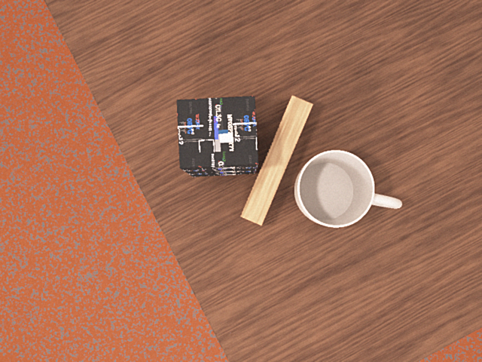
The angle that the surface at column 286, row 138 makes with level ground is 0 deg.
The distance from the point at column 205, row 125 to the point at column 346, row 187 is 9 inches.
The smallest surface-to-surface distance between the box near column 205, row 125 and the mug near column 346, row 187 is 2 inches.
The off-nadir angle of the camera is 3 deg.
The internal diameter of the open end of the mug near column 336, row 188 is 3 inches.
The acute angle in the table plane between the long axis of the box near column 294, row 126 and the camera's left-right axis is 67 deg.
